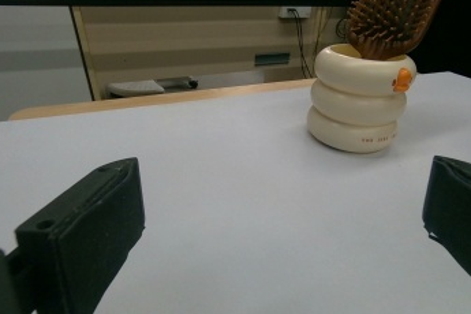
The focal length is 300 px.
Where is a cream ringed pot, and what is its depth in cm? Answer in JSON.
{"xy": [361, 85], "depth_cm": 28.2}
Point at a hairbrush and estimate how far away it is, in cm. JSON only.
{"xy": [392, 11], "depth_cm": 29.0}
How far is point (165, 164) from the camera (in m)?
0.29
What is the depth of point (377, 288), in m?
0.18
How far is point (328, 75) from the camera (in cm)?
29.9
